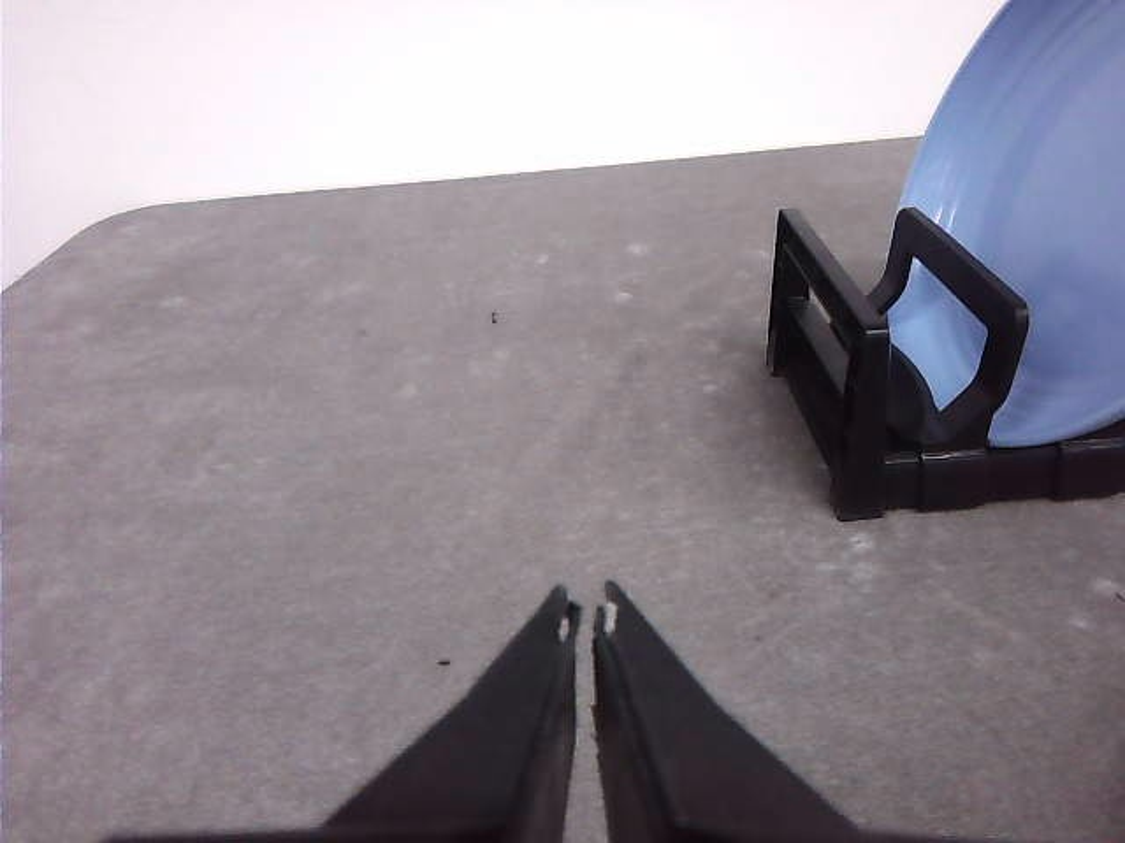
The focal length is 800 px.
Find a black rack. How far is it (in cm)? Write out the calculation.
Location: (897, 452)
Edges: (929, 220), (956, 507)
Span in pixels = sqrt((956 - 929)^2 + (507 - 220)^2) = 288 px
Actual span ≈ 11.7 cm
Distance = focal length * actual span / span in pixels = 800 * 11.7 / 288 = 32.5 cm
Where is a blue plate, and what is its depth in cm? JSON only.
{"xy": [1016, 171], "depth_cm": 35.0}
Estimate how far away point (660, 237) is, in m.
0.55
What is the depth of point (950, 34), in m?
0.66
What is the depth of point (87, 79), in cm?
64.7
